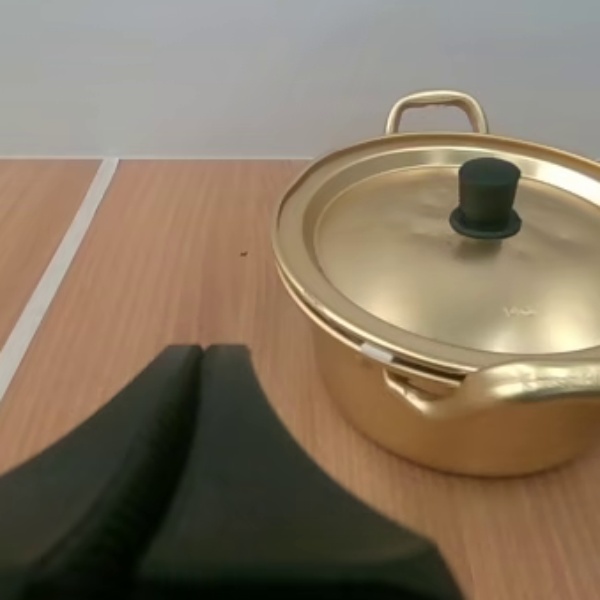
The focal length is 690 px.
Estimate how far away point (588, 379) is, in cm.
18.3
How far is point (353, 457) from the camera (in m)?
0.273
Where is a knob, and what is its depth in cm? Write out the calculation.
Position in the image: (485, 197)
Endpoints: (485, 158), (485, 238)
Size in pixels = 238 - 158 = 80 px
Physical size: about 3.1 cm
Distance from the camera = focal length * physical size / size in pixels = 690 * 3.1 / 80 = 26.7 cm
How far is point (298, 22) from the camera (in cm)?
44.6
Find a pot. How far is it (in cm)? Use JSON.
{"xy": [492, 301], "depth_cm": 24.2}
